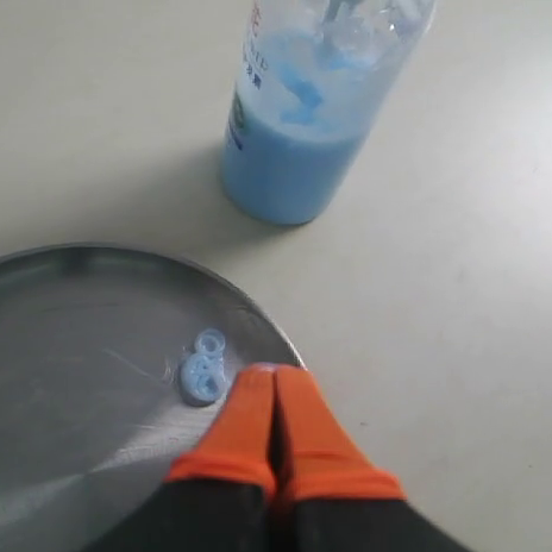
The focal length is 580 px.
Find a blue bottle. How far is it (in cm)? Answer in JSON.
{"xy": [324, 60], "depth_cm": 27.1}
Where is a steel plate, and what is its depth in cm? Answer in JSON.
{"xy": [43, 419], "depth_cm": 31.6}
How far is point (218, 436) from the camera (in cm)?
8.8
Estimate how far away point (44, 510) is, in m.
0.298
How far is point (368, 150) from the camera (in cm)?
45.0
